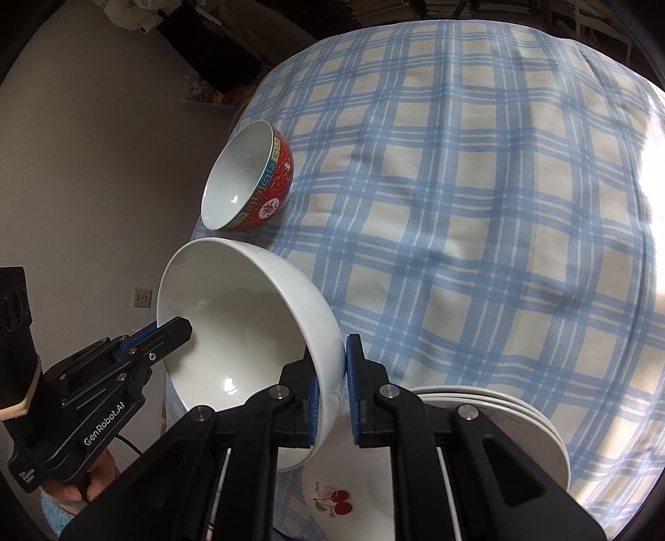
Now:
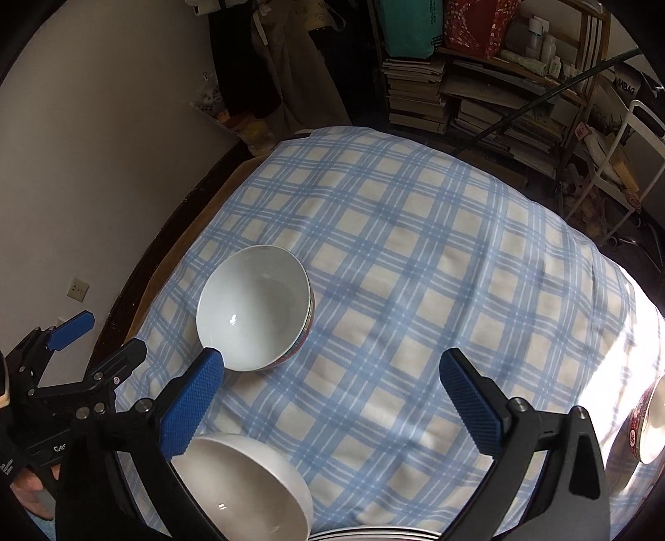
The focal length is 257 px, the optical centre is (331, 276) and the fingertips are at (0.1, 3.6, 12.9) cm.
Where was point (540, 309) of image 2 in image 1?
[531, 84]
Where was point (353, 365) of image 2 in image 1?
[342, 188]
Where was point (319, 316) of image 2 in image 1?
[307, 167]
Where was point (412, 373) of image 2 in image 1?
[407, 174]
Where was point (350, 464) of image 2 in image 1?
[371, 306]
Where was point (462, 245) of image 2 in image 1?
[422, 62]
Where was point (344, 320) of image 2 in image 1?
[328, 157]
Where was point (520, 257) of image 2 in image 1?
[488, 52]
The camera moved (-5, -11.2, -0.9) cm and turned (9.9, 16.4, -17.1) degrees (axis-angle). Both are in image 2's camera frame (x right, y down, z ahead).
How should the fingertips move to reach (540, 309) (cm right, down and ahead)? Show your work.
Match in image 1: (531, 84)
Lens distortion: too large to triangulate
Depth ≈ 18.6 cm
Right of the camera ≈ 20.2 cm
Down from the camera ≈ 3.2 cm
Offset = (right, down, depth) - fingertips = (20.2, 3.2, 18.6) - (0.1, 3.6, 12.9) = (20.1, -0.4, 5.7) cm
Would the fingertips close on that exact spot? no
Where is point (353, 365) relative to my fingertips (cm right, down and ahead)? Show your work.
Match in image 1: (342, 188)
Lens distortion: small
Corrected for the turn = (342, 188) rotated by (-9.9, -16.4, 17.1) degrees = (288, 230)
Parallax in y = 230 - 365 = -135 px
Pixels from centre = 230 - 276 = -46 px
Depth = (focal length · move down - pixels from centre · move ahead) / parallax = (257 · (-11.2) - (-46) · (-0.9)) / (-135) = (-2878.4 - 41.4) / (-135) = -2919.8 / (-135) = 21.6 cm
Right of the camera ≈ 1.9 cm
Down from the camera ≈ 7.8 cm
Offset = (right, down, depth) - fingertips = (1.9, 7.8, 21.6) - (0.1, 3.6, 12.9) = (1.8, 4.2, 8.7) cm
Would the fingertips close on that exact spot? no
